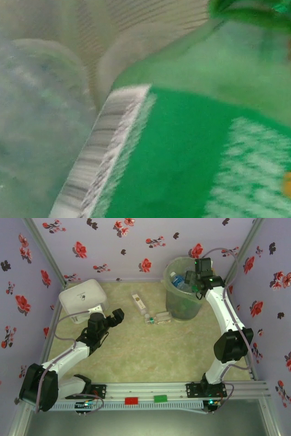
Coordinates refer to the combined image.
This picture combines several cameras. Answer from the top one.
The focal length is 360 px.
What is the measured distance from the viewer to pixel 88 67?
255 mm

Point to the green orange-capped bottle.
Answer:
[233, 196]

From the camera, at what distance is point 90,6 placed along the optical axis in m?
0.207

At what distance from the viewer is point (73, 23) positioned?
0.726 ft

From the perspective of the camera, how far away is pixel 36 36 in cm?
23.4

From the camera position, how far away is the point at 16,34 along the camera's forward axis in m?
0.229

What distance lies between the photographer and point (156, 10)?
0.624 ft

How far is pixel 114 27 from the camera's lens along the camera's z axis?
0.719 ft

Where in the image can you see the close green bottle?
(205,196)
